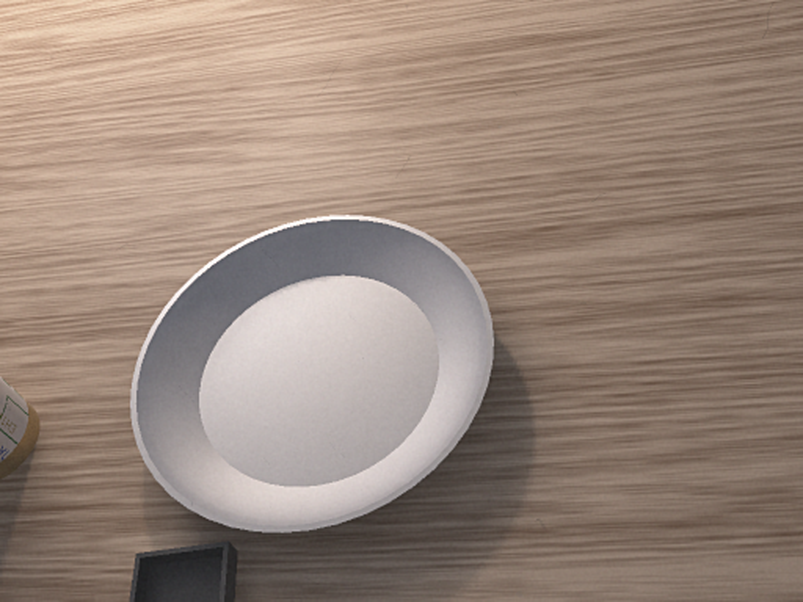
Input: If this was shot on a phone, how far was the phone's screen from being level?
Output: roughly 39°
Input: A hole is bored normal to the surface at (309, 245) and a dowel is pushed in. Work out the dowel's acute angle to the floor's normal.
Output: roughly 33°
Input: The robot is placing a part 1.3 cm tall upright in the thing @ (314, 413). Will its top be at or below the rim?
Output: yes
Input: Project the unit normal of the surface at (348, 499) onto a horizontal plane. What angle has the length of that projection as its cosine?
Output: roughly 57°
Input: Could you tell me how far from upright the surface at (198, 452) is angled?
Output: roughly 61°
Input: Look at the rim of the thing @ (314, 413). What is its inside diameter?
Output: roughly 23.3 cm
